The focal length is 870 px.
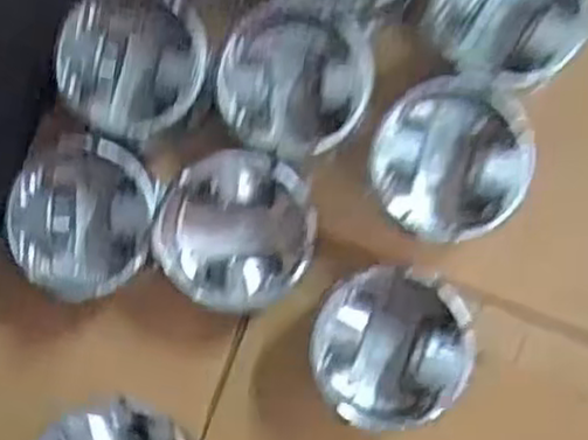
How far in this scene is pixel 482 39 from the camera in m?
0.608

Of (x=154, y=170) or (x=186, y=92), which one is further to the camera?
(x=154, y=170)

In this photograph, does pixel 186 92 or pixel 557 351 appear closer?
pixel 186 92

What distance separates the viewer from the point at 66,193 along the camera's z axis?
602 mm

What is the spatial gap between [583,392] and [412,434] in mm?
125

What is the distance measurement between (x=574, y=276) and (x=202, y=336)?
10.60 inches

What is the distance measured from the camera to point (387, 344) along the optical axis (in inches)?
23.61

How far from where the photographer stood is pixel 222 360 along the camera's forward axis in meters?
0.634

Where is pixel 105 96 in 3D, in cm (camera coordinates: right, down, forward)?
(-13.2, -8.7, 60.4)

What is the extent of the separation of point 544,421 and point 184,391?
259 millimetres

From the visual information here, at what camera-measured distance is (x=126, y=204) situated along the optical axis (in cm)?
57.5

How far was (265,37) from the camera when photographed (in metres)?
0.601

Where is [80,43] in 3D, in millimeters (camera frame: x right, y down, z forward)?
(-144, -119, 580)

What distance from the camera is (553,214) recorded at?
634 millimetres

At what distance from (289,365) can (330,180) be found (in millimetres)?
139

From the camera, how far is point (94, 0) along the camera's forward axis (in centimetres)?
58.0

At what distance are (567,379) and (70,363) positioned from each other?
0.360 meters

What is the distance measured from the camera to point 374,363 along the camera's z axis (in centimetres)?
60.0

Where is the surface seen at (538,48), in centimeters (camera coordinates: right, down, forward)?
(15.6, -11.0, 56.3)

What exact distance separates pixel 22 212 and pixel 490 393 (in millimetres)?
353
